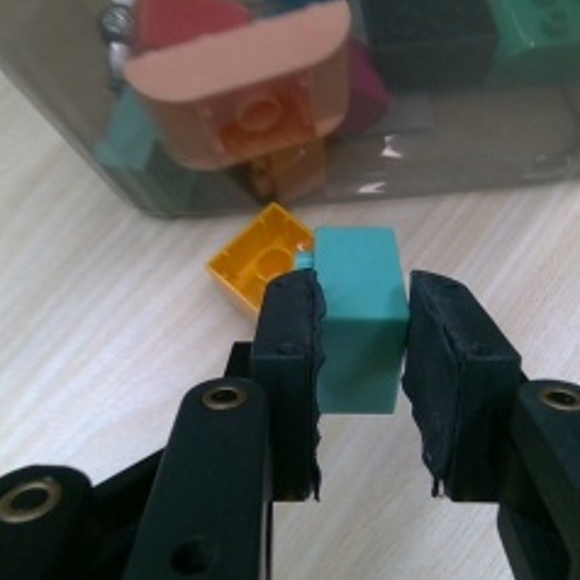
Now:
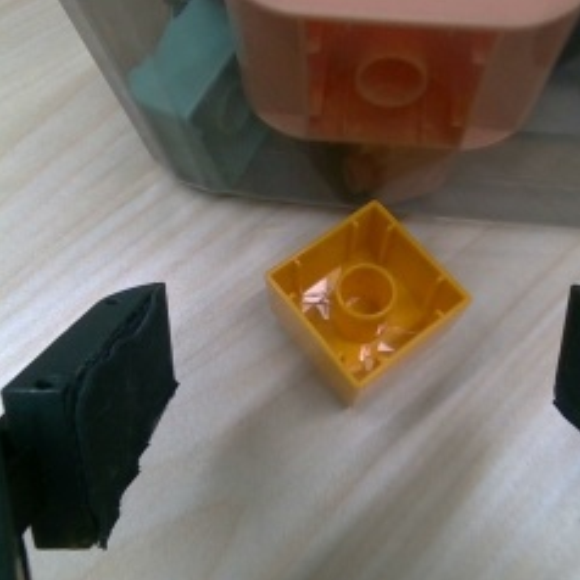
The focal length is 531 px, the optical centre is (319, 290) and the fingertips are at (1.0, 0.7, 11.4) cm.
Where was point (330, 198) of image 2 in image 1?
[251, 205]
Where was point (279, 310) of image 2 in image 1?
[222, 290]
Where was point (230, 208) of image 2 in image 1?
[182, 224]
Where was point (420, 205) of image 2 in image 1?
[316, 199]
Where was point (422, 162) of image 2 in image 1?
[302, 170]
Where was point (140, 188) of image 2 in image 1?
[115, 222]
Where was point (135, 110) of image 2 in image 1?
[100, 170]
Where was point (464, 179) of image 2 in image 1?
[345, 175]
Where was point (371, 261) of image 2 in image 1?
[280, 245]
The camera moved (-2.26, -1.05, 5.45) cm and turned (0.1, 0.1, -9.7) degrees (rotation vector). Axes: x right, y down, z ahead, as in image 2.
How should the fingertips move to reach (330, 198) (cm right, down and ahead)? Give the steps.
In image 1: (251, 205)
Lens distortion: small
With the camera's turn undone = (251, 205) rotated by (-0.1, -0.1, 9.7) degrees = (265, 196)
Parallax in x = 265 - 330 = -65 px
Pixels from centre = 265 - 319 = -54 px
Depth = (focal length * move right - pixels from centre * move ahead) / parallax = (531 * (-2.26) - (-54) * 5.45) / (-65) = (-1200.06 - (-294.3)) / (-65) = -905.76 / (-65) = 13.9 cm
Right of the camera = (x - centre x) * depth / focal length = (330 - 319) * 13.9 / 531 = 0.3 cm
Down from the camera = (y - centre y) * depth / focal length = (198 - 290) * 13.9 / 531 = -2.4 cm
From the fingertips = (right, down, depth) - fingertips = (0.3, -2.4, 13.9) - (1.0, 0.7, 11.4) = (-0.7, -3.1, 2.5) cm
Is that point where the fingertips would close? no
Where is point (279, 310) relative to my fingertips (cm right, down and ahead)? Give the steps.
In image 1: (222, 290)
Lens distortion: small
With the camera's turn undone = (222, 290) rotated by (-0.1, -0.1, 9.7) degrees = (222, 274)
Parallax in x = 222 - 279 = -57 px
Pixels from centre = 222 - 319 = -97 px
Depth = (focal length * move right - pixels from centre * move ahead) / parallax = (531 * (-2.26) - (-97) * 5.45) / (-57) = (-1200.06 - (-528.65)) / (-57) = -671.41 / (-57) = 11.8 cm
Right of the camera = (x - centre x) * depth / focal length = (279 - 319) * 11.8 / 531 = -0.9 cm
Down from the camera = (y - centre y) * depth / focal length = (310 - 290) * 11.8 / 531 = 0.4 cm
From the fingertips = (right, down, depth) - fingertips = (-0.9, 0.4, 11.8) - (1.0, 0.7, 11.4) = (-1.9, -0.3, 0.4) cm
Is that point where the fingertips would close? maybe
